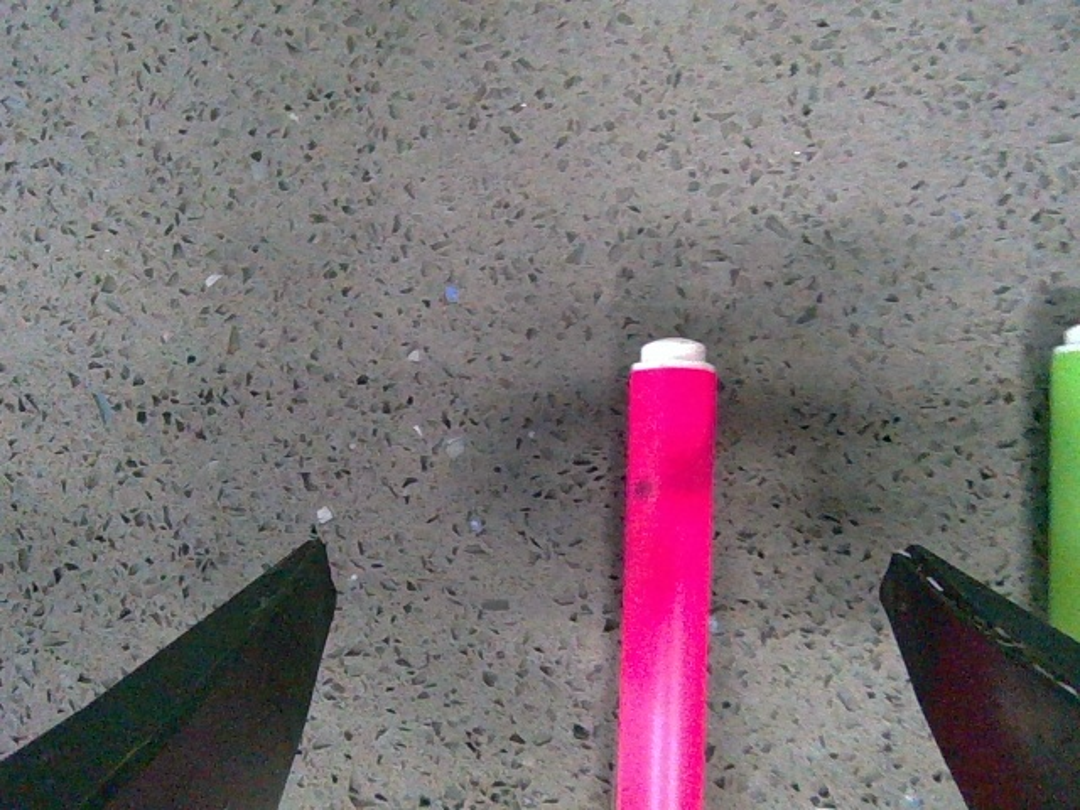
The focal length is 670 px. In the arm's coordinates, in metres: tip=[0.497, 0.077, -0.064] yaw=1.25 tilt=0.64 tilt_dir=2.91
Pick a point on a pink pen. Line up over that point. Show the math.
Pink pen: at (670, 576)
Where the gripper would land: (589, 547)
Offset right in the picture: about 0.014 m
Offset up in the picture: about -0.005 m
Picture right, in the arm's axes = (cos(yaw), sin(yaw)) = (cos(1.25), sin(1.25)) = (0.315, 0.949)
Picture up, in the arm's axes = (-sin(yaw), cos(yaw)) = (-0.949, 0.315)
Move = offset right * picture right + offset up * picture up = 0.014 * (0.315, 0.949) + (-0.005) * (-0.949, 0.315) = (0.009, 0.012) m
New position = tip + move = (0.497, 0.077) + (0.009, 0.012) = (0.506, 0.089) m
Distance to move = sqrt(0.009^2 + 0.012^2) = 0.015 m
Lined up before the move (within 0.02 m)? 0.015 < 0.02, so yes
